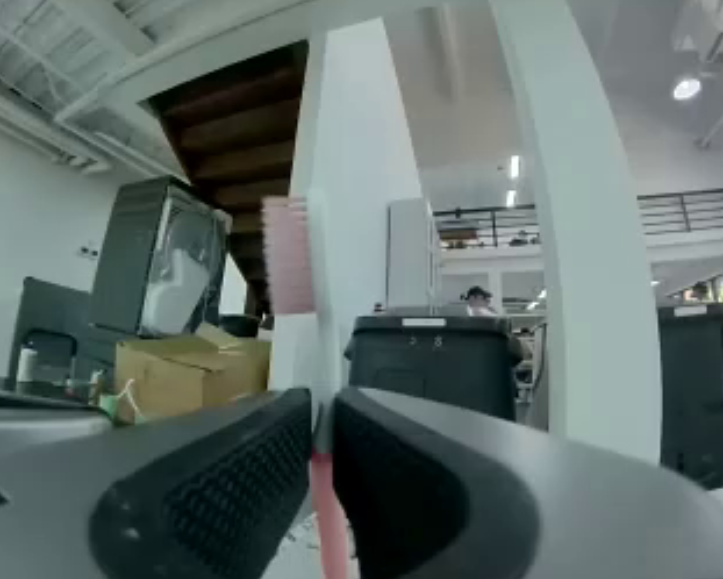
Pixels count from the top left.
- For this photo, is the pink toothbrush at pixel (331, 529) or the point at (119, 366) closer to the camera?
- The pink toothbrush at pixel (331, 529)
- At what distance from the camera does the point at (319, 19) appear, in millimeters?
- 1337 millimeters
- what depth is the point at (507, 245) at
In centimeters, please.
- 587.7 centimeters
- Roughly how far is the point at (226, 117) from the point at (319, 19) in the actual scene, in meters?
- 1.109 meters
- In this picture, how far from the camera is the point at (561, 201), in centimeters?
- 76.6 centimeters
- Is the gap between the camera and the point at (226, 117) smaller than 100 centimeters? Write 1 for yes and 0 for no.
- 0
